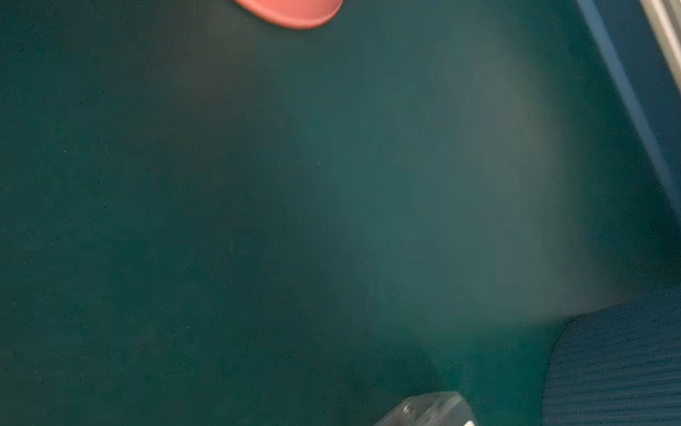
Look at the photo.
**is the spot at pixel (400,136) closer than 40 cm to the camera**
yes

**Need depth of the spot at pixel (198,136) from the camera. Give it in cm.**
22.4 cm

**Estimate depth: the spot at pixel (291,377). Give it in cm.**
20.7 cm

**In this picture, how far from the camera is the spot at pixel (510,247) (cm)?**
31.5 cm

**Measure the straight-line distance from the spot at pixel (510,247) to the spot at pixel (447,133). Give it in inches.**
3.4 in

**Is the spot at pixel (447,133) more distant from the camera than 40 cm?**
no

